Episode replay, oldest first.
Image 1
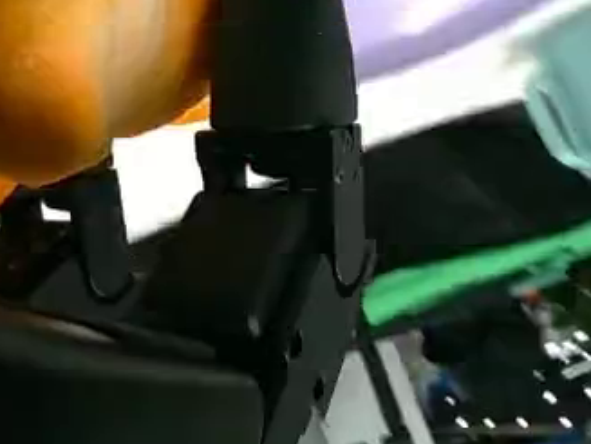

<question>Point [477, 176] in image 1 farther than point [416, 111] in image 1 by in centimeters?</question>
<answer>42.4cm</answer>
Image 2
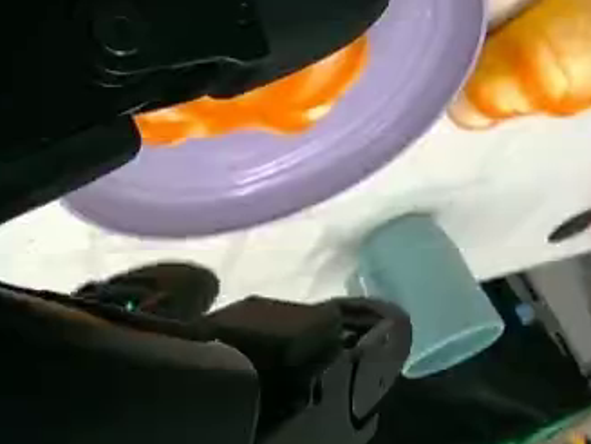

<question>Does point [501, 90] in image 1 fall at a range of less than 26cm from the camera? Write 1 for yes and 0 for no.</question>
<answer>0</answer>
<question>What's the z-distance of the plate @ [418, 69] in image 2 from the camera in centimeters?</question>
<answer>33.2cm</answer>
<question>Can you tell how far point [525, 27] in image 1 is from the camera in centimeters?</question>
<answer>44.0cm</answer>
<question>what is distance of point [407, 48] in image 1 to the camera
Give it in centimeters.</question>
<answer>34.4cm</answer>
